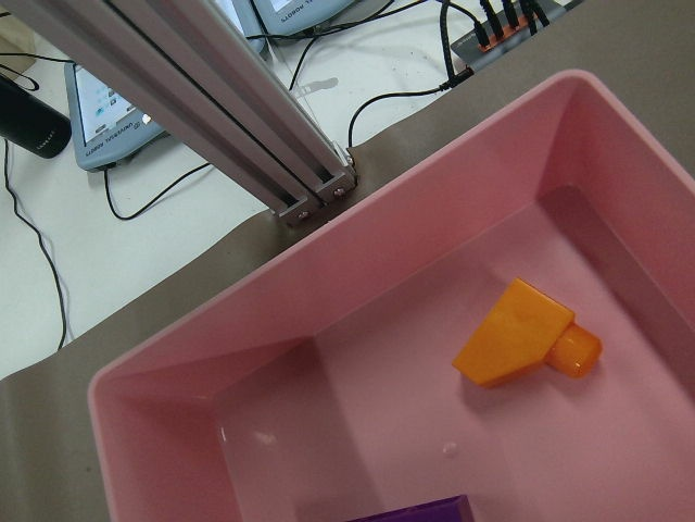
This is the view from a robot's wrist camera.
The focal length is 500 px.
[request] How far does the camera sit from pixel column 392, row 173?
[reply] 14.8 inches
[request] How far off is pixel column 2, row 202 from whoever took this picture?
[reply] 30.1 inches
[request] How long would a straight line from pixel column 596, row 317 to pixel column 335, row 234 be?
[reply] 6.3 inches
